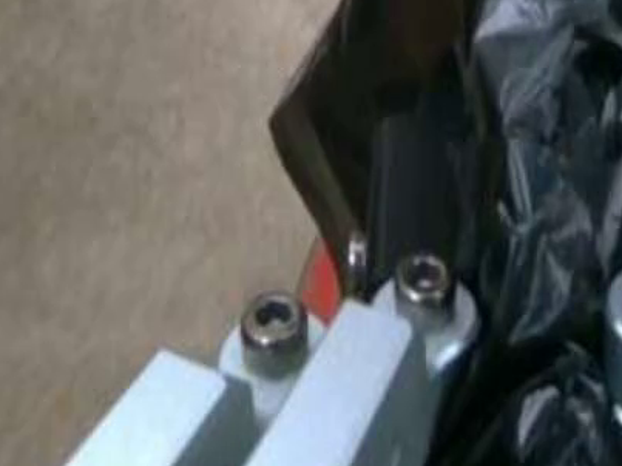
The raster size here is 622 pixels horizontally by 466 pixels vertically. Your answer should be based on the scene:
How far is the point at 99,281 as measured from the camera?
0.488 metres

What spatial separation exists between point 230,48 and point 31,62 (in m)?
0.130

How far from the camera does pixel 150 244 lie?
501 mm

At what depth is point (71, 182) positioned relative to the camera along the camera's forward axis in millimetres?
500

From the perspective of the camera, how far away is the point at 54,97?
0.511 metres

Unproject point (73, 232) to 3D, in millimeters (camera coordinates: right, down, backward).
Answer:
(-143, -3, -492)

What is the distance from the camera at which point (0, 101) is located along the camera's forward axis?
19.76 inches

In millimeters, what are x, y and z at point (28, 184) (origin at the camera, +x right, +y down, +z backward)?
(-170, -24, -492)

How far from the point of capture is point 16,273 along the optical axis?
47.6cm

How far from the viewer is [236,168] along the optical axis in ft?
1.744

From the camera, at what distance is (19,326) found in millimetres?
469

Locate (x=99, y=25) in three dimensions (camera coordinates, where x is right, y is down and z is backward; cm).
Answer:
(-14.3, -10.8, -53.4)

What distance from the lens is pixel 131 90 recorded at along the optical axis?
52.7 cm
